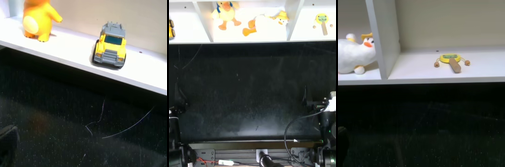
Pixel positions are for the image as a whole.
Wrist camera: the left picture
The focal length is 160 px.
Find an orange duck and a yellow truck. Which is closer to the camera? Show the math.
Orange duck: at (40, 18), depth: about 34.3 cm
Yellow truck: at (111, 45), depth: about 29.1 cm
Depths: 29.1 < 34.3
Closer to the camera: yellow truck
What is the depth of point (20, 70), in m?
0.431
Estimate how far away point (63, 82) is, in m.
0.415
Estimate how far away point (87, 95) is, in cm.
38.5
